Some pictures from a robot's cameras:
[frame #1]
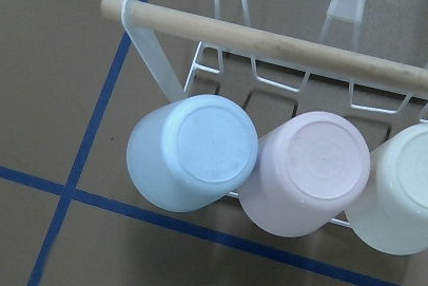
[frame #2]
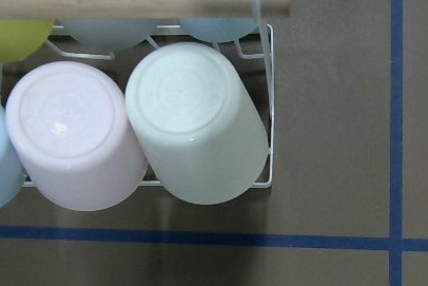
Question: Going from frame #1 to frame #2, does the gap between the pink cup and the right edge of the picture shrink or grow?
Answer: grow

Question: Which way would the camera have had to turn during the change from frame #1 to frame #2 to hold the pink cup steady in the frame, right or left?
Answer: left

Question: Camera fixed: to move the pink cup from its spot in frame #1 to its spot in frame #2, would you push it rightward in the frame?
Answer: no

